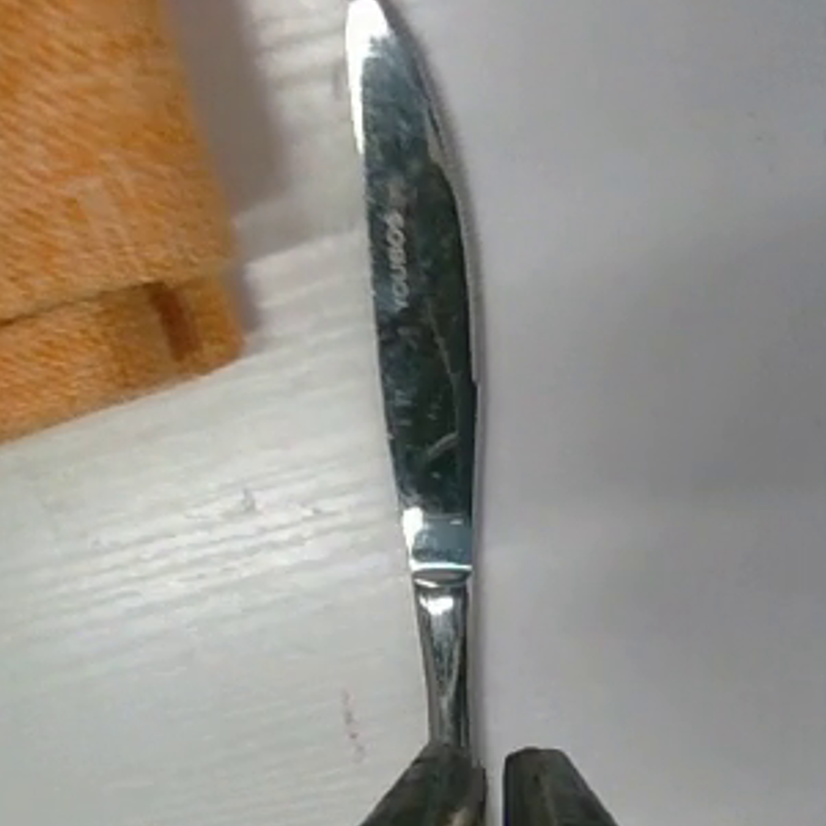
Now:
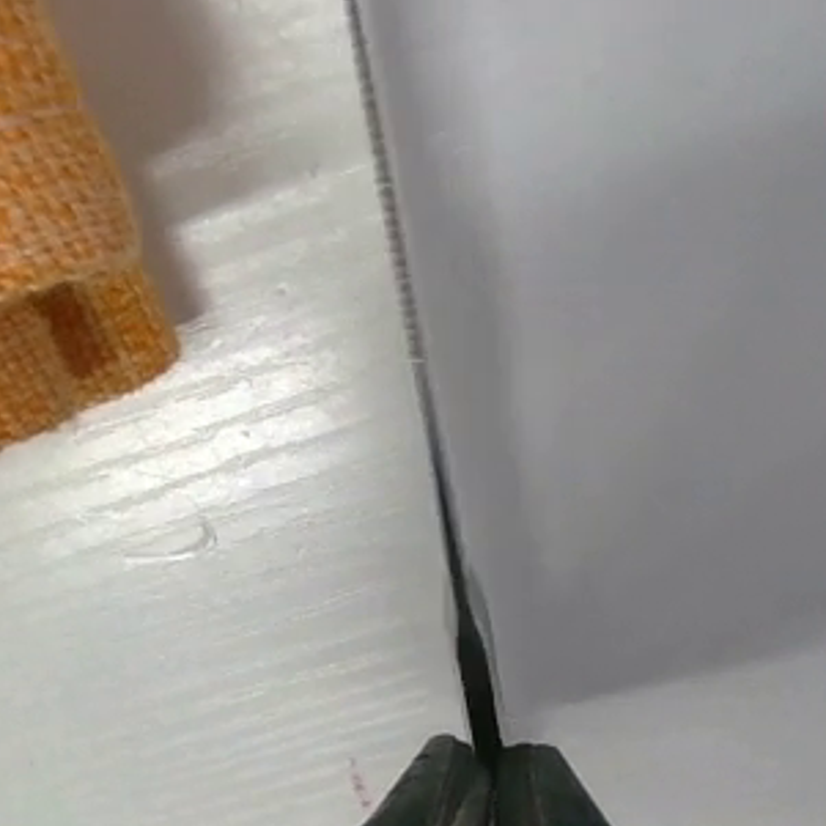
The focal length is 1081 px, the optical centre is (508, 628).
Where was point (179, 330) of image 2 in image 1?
[245, 334]
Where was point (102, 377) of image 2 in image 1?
[190, 361]
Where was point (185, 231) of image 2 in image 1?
[254, 266]
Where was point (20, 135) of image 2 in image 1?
[173, 178]
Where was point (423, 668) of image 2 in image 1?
[406, 617]
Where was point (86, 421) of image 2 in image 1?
[168, 403]
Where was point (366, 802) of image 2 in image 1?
[353, 736]
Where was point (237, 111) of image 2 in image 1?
[296, 184]
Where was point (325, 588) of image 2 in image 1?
[334, 546]
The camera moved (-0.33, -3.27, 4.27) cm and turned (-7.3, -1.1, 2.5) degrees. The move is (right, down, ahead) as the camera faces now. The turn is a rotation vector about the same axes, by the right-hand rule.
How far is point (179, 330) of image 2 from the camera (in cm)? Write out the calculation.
Same point in image 1: (245, 334)
Lens distortion: small
Without the rotation = (245, 334) rotated by (7.3, 1.1, -2.5) degrees = (240, 194)
Parallax in y = 194 - 330 = -136 px
Pixels from centre = 194 - 628 = -434 px
Depth = (focal length * move down - pixels from centre * move ahead) / parallax = (1081 * (-3.27) - (-434) * 4.27) / (-136) = (-3534.87 - (-1853.18)) / (-136) = -1681.69 / (-136) = 12.4 cm
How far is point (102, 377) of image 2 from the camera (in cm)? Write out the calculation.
Same point in image 1: (190, 361)
Lens distortion: small
Without the rotation = (190, 361) rotated by (7.3, 1.1, -2.5) degrees = (185, 226)
Parallax in y = 226 - 377 = -151 px
Pixels from centre = 226 - 628 = -402 px
Depth = (focal length * move down - pixels from centre * move ahead) / parallax = (1081 * (-3.27) - (-402) * 4.27) / (-151) = (-3534.87 - (-1716.54)) / (-151) = -1818.33 / (-151) = 12.0 cm
